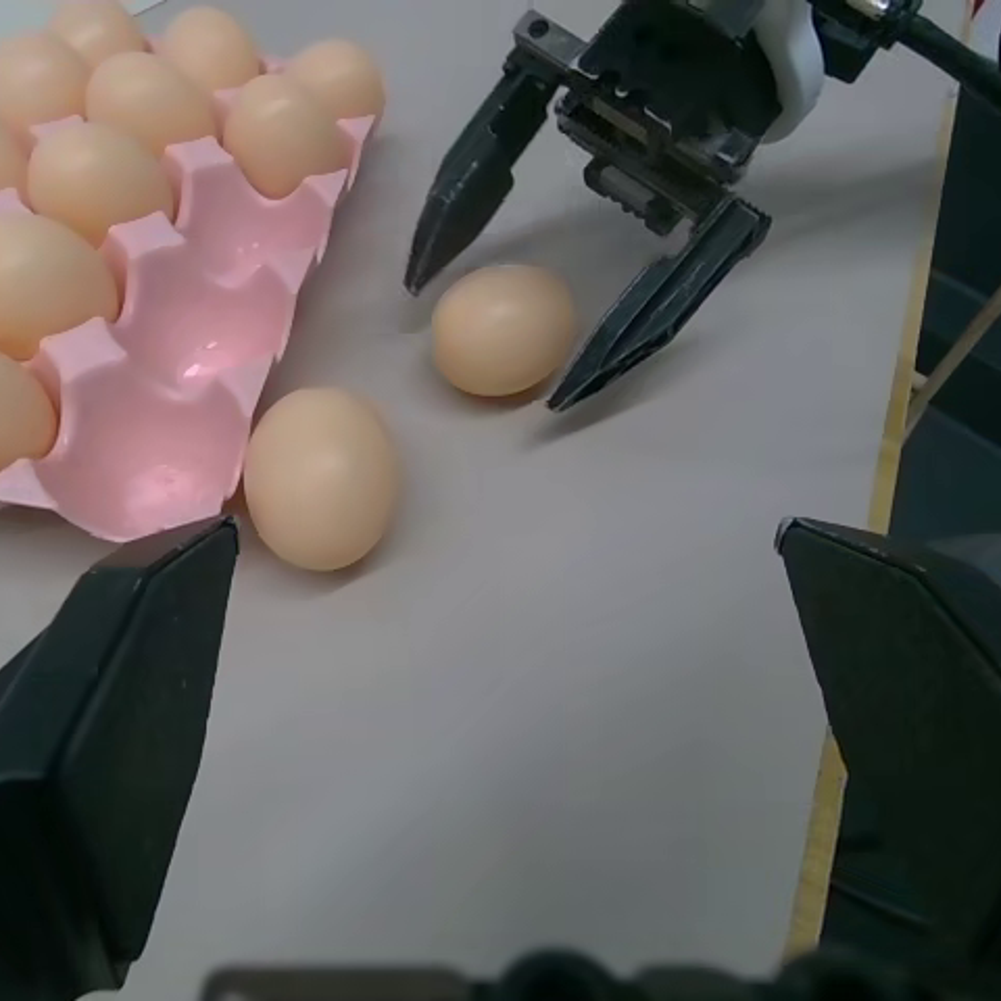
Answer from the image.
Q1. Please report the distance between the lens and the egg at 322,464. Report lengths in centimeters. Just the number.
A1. 18.9

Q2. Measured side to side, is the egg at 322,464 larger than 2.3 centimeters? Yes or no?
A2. yes

